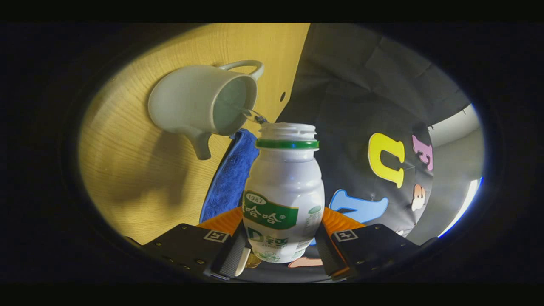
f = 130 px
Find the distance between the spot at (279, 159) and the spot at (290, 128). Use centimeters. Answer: approx 2.3 centimeters
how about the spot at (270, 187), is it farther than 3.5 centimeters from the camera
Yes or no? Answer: yes
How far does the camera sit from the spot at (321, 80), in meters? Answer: 0.535 meters from the camera.
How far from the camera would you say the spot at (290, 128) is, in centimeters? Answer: Around 7.5 centimeters.
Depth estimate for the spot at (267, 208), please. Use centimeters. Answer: Around 7.7 centimeters.
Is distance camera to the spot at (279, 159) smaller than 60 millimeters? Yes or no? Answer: no
